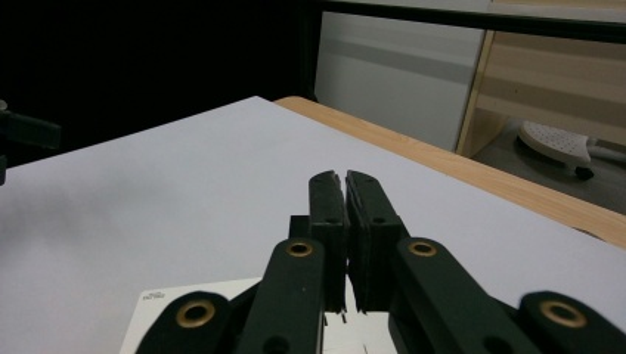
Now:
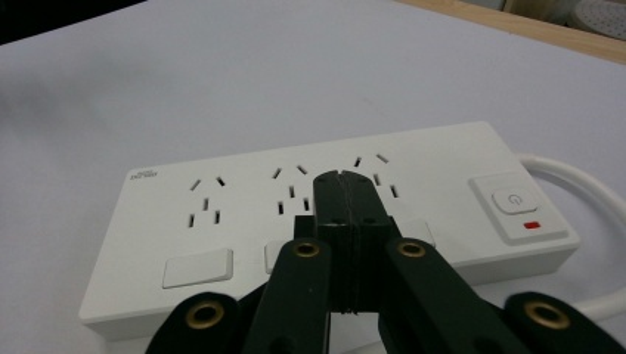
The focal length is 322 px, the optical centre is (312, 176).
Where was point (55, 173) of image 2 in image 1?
[73, 286]
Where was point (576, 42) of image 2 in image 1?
[498, 181]
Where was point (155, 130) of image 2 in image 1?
[161, 249]
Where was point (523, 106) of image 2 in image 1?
[451, 241]
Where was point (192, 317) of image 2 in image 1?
on the gripper
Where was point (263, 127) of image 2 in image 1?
[249, 251]
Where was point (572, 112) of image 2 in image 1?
[487, 248]
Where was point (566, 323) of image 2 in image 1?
on the gripper
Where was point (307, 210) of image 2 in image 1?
hidden
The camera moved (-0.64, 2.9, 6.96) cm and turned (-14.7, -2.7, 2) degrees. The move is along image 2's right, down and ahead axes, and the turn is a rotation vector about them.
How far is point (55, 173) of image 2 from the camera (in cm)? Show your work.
In image 1: (73, 286)
Lens distortion: small
Corrected for the turn = (73, 286) rotated by (14.7, 2.7, -2) degrees = (110, 205)
Parallax in x = 110 - 55 = 55 px
Pixels from centre = 110 - 312 = -202 px
Depth = (focal length * move right - pixels from centre * move ahead) / parallax = (322 * (-0.64) - (-202) * 6.96) / 55 = (-206.08 - (-1405.92)) / 55 = 1199.84 / 55 = 21.8 cm
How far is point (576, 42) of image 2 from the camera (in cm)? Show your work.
In image 1: (498, 181)
Lens distortion: small
Corrected for the turn = (498, 181) rotated by (14.7, 2.7, -2) degrees = (524, 88)
Parallax in x = 524 - 576 = -52 px
Pixels from centre = 524 - 312 = 212 px
Depth = (focal length * move right - pixels from centre * move ahead) / parallax = (322 * (-0.64) - 212 * 6.96) / (-52) = (-206.08 - 1475.52) / (-52) = -1681.6 / (-52) = 32.3 cm
